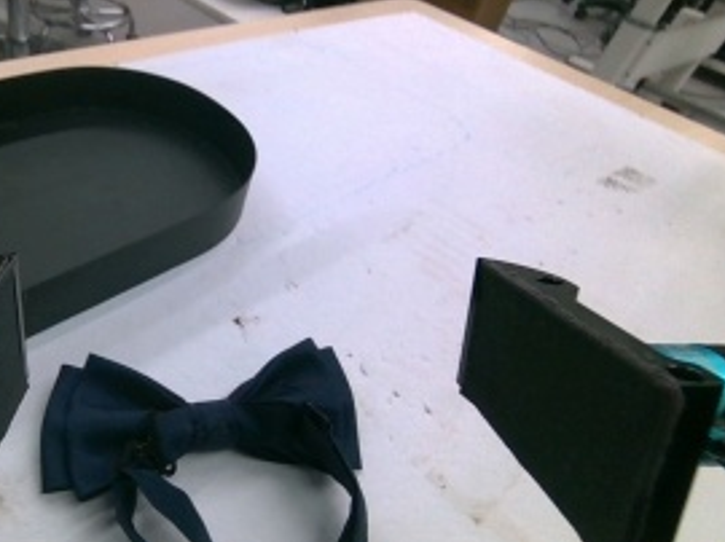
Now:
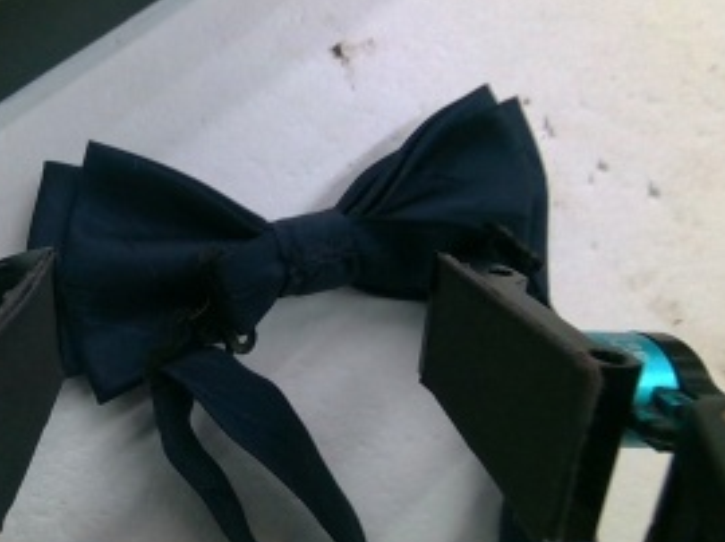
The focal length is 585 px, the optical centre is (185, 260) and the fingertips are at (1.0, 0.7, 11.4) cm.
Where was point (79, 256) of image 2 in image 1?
[75, 414]
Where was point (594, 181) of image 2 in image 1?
[391, 402]
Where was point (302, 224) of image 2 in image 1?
[205, 403]
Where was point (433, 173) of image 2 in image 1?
[282, 383]
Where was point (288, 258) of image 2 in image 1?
[196, 420]
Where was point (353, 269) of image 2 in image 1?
[234, 432]
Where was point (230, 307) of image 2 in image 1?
[161, 445]
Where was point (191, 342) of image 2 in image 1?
[138, 466]
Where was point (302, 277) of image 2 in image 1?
[204, 432]
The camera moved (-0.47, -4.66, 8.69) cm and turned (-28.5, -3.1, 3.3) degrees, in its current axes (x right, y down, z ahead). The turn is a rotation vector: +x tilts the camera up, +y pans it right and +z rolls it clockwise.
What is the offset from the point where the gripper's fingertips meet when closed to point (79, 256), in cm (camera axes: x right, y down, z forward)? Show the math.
In image 1: (75, 414)
Lens distortion: small
Corrected for the turn = (75, 414) rotated by (28.5, 3.1, -3.3) degrees = (109, 122)
Parallax in y = 122 - 256 = -134 px
Pixels from centre = 122 - 260 = -138 px
Depth = (focal length * move down - pixels from centre * move ahead) / parallax = (585 * (-4.66) - (-138) * 8.69) / (-134) = (-2726.1 - (-1199.22)) / (-134) = -1526.88 / (-134) = 11.4 cm
Right of the camera = (x - centre x) * depth / focal length = (79 - 185) * 11.4 / 585 = -2.1 cm
Down from the camera = (y - centre y) * depth / focal length = (256 - 260) * 11.4 / 585 = -0.1 cm
Offset = (right, down, depth) - fingertips = (-2.1, -0.1, 11.4) - (1.0, 0.7, 11.4) = (-3.1, -0.8, 0.0) cm
Would closing now pinch that exact spot? maybe
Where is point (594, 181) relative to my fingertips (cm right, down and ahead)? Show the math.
In image 1: (391, 402)
Lens distortion: small
Corrected for the turn = (391, 402) rotated by (28.5, 3.1, -3.3) degrees = (430, 91)
Parallax in x = 430 - 594 = -164 px
Pixels from centre = 430 - 185 = 245 px
Depth = (focal length * move right - pixels from centre * move ahead) / parallax = (585 * (-0.47) - 245 * 8.69) / (-164) = (-274.95 - 2129.05) / (-164) = -2404 / (-164) = 14.7 cm
Right of the camera = (x - centre x) * depth / focal length = (594 - 185) * 14.7 / 585 = 10.3 cm
Down from the camera = (y - centre y) * depth / focal length = (181 - 260) * 14.7 / 585 = -2.0 cm
Offset = (right, down, depth) - fingertips = (10.3, -2.0, 14.7) - (1.0, 0.7, 11.4) = (9.3, -2.7, 3.3) cm
Would closing now pinch that exact spot? no
